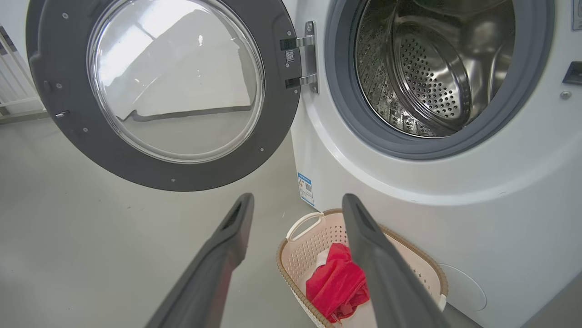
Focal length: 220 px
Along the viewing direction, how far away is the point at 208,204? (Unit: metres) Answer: 0.919
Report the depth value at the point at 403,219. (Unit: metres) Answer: 0.457
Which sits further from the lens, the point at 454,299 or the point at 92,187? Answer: point at 92,187
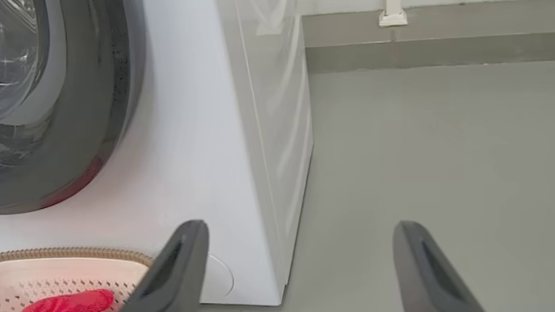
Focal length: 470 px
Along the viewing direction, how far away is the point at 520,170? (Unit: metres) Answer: 0.848
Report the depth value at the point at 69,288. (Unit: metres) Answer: 0.626
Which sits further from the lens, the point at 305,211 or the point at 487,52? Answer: point at 487,52
